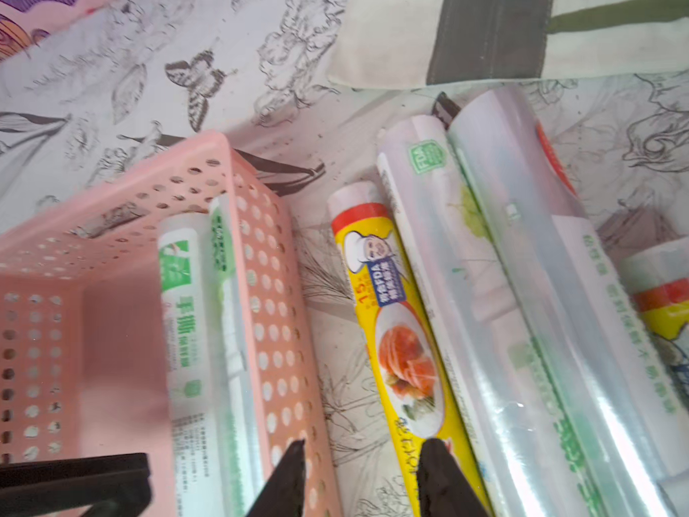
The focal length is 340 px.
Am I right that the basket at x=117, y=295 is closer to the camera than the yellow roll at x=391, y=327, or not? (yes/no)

No.

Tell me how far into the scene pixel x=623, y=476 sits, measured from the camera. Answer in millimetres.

About 136 mm from the camera.

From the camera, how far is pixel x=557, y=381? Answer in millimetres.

It's about 154 mm away.

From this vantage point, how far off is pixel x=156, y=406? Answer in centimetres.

Depth: 28.5 cm.

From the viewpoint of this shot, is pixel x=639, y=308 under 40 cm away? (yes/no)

Yes.

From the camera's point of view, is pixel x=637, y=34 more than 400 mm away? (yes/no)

No.

